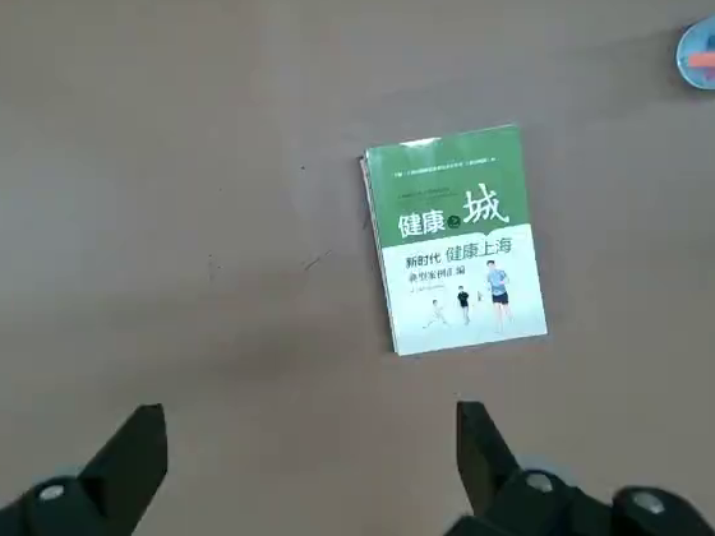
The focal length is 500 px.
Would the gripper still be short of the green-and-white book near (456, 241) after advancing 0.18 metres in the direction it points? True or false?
True.

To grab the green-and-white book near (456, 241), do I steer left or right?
The green-and-white book near (456, 241)? right.

